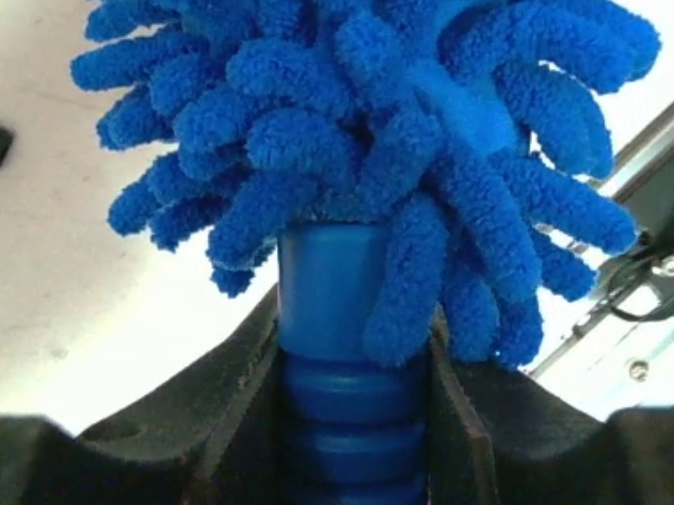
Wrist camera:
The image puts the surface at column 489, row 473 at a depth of 6.5 cm.
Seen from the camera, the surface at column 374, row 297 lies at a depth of 10.3 cm.
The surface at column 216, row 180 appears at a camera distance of 11.0 cm.
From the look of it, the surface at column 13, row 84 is 31.0 cm from the camera.
